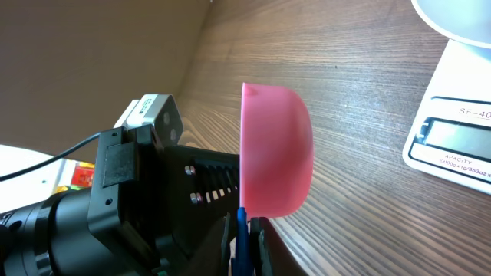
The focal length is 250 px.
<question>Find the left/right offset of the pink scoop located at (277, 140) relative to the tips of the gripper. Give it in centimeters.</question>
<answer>1.6 centimeters to the right</answer>
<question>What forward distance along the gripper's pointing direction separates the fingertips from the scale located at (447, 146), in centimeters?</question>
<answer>10.2 centimeters</answer>
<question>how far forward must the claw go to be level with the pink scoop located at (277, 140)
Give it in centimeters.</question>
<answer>3.1 centimeters</answer>
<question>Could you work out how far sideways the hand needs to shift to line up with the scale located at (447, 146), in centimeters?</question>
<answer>15.9 centimeters to the right</answer>
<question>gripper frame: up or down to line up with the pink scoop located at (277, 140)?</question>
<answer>up</answer>
